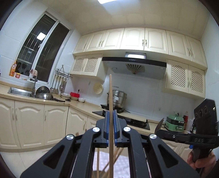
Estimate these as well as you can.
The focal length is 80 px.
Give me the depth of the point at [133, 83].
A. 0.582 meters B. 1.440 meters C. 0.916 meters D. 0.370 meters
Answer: B.
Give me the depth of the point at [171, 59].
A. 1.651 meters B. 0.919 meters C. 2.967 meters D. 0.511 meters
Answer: B.
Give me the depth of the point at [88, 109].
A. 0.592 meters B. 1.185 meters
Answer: B.
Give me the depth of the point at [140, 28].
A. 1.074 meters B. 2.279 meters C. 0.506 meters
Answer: A.
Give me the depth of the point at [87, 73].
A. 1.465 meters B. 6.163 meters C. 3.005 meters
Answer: A.
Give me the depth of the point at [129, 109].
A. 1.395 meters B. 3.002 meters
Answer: A.
